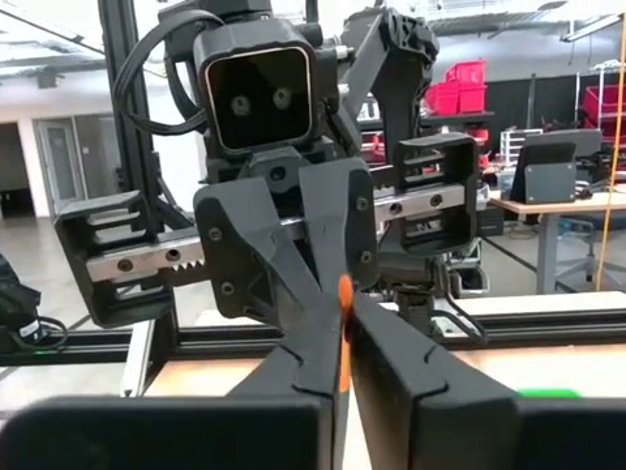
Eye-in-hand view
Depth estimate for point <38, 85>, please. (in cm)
around 459.8 centimetres
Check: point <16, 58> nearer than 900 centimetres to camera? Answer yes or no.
yes
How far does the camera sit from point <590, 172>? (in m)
around 2.455 metres
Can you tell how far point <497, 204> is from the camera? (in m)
around 2.351 metres
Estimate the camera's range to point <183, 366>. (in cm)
around 59.5 centimetres
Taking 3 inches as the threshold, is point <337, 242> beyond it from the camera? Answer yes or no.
yes
